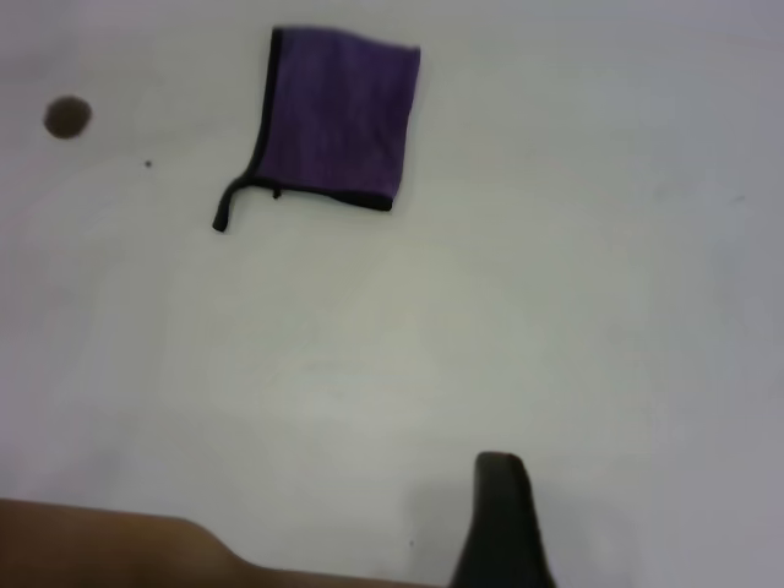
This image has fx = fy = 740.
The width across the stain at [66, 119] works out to 3 centimetres.
